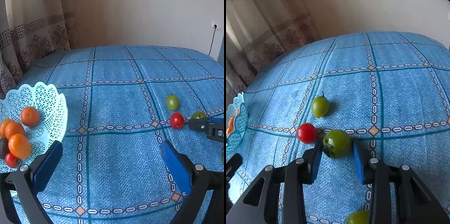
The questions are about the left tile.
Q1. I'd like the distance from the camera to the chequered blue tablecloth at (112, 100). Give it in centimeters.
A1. It's about 24.9 cm away.

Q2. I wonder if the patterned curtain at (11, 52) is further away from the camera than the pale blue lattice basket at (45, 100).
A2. Yes

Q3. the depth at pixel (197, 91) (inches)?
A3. Maybe 10.4 in.

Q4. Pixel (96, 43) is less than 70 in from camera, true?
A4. Yes

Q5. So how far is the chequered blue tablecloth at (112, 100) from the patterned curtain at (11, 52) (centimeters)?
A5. Just about 34.0 cm.

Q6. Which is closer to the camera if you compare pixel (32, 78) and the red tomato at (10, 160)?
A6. The red tomato at (10, 160) is closer to the camera.

